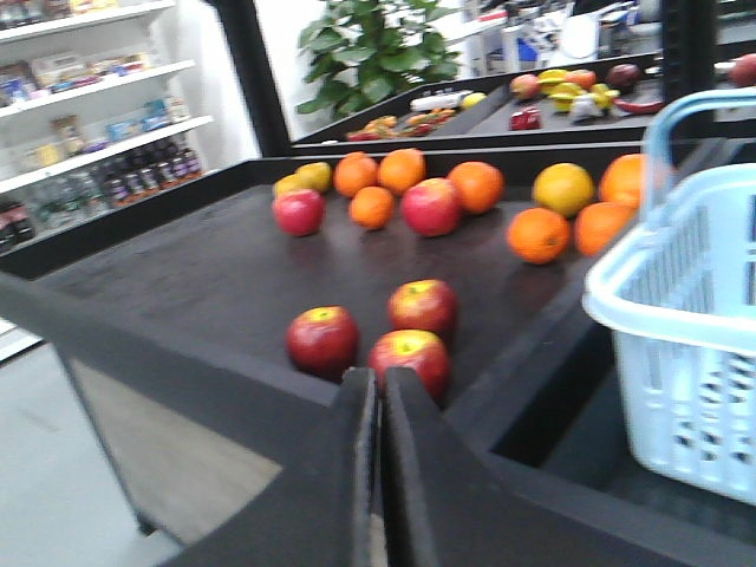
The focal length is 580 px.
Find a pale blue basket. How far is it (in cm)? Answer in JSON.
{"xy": [686, 341], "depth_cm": 32.1}
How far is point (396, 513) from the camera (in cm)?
9.2
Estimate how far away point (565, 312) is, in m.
0.516
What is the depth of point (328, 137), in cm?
180.7
